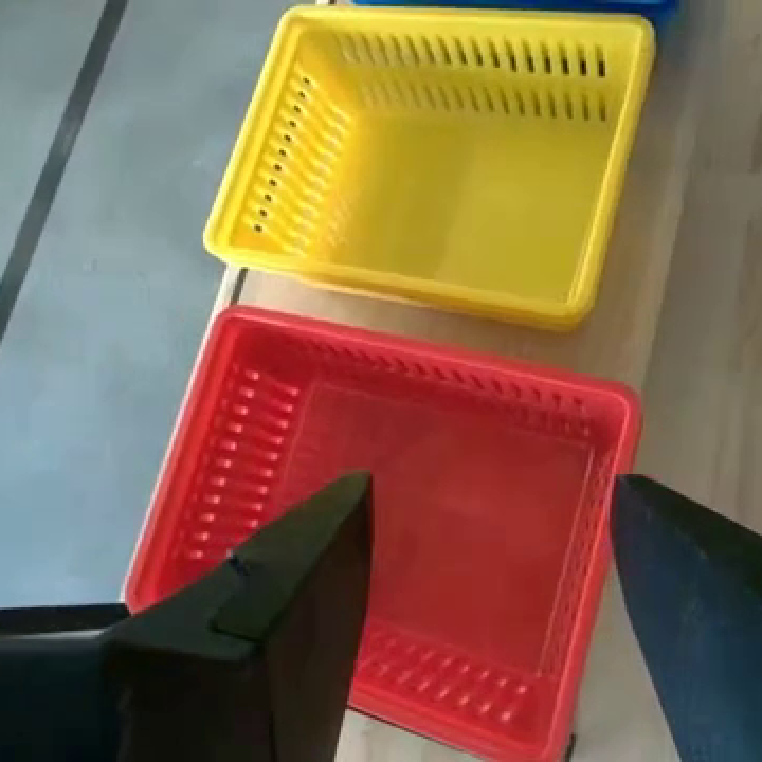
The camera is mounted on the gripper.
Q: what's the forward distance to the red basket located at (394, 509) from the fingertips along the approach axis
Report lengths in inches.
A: Close to 6.9 in.
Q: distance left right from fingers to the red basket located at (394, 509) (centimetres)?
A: Looks like 3.3 cm left.
